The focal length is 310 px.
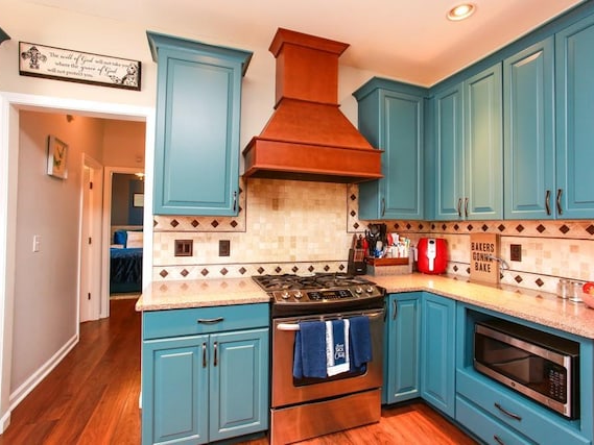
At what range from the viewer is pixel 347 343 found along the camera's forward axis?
6.19 ft

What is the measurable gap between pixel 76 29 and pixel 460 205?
2.90m

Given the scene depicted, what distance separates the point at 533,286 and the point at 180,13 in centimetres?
297

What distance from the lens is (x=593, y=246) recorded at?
71.0 inches

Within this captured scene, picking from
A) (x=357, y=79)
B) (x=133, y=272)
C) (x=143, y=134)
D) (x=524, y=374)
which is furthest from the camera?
(x=133, y=272)

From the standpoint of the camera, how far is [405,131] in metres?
2.55

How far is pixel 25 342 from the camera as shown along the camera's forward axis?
2379mm

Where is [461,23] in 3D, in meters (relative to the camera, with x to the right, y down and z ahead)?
(1.10, -1.32, 2.07)

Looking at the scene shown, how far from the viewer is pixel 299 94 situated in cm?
221

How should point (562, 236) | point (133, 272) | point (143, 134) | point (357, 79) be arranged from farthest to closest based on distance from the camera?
point (133, 272) > point (143, 134) > point (357, 79) > point (562, 236)

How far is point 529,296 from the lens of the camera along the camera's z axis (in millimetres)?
1902

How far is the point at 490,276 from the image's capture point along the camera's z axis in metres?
2.33

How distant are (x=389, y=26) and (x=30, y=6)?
229cm

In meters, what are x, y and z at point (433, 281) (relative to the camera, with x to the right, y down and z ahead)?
(1.02, 0.44, 2.31)

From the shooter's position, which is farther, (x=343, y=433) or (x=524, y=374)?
(x=343, y=433)

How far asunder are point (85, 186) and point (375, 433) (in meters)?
4.02

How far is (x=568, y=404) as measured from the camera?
4.52 feet

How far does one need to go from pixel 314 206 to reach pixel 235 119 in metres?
0.94

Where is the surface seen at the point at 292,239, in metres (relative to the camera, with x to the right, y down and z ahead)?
(-0.03, 0.14, 2.54)

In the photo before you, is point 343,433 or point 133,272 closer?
point 343,433

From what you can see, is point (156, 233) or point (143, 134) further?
point (143, 134)

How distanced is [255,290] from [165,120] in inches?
47.4

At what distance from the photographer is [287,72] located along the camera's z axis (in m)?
2.18
